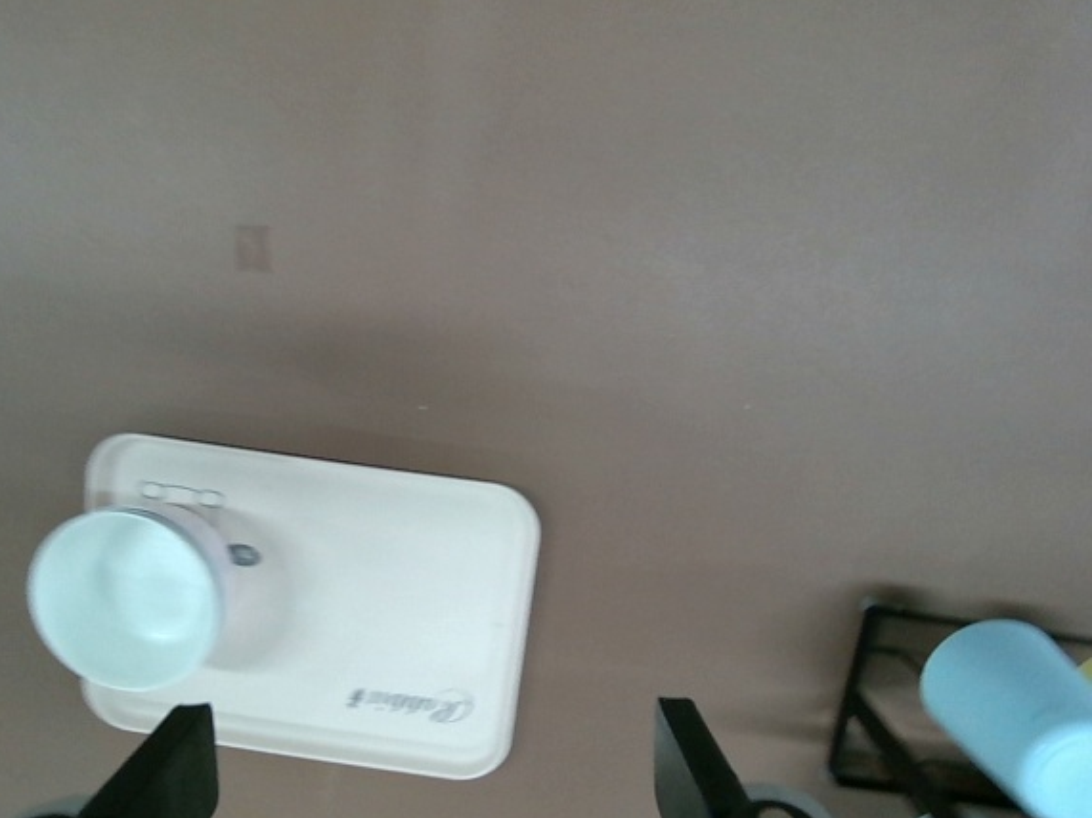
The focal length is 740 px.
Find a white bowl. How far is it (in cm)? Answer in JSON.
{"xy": [125, 601], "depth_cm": 50.8}
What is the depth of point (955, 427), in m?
0.467
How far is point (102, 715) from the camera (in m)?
0.536
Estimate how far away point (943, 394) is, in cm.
46.3
